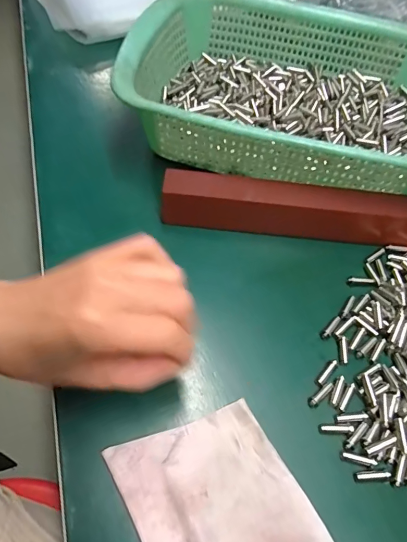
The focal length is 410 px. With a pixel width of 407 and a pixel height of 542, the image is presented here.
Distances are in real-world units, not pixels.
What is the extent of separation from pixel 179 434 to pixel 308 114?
324 millimetres

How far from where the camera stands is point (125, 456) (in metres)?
0.241

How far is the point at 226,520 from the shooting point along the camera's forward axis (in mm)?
225

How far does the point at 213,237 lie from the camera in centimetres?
33.9

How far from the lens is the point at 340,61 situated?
0.439 metres

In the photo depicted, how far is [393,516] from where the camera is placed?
0.241 meters

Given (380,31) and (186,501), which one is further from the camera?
(380,31)

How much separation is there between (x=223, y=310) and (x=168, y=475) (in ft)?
0.402

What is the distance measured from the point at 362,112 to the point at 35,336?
0.376 m

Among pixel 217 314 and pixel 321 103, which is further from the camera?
pixel 321 103

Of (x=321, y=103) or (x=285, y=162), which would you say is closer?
(x=285, y=162)

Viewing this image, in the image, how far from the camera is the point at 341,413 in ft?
0.866

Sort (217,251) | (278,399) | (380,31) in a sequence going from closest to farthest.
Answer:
(278,399)
(217,251)
(380,31)

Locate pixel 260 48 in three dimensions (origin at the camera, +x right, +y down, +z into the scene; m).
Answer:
(0.064, -0.246, 0.453)

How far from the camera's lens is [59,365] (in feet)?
0.670

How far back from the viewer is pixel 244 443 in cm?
24.9

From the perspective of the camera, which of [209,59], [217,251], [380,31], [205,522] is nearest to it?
[205,522]

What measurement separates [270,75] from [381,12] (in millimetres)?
127

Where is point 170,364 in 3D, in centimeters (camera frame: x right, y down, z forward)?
(-1.7, 5.0, 22.2)

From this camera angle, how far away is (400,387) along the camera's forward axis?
27.1 cm

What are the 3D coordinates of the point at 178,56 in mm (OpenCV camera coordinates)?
(-26, -227, 438)

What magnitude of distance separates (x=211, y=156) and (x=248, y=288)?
11.9cm

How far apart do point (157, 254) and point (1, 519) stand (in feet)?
0.900
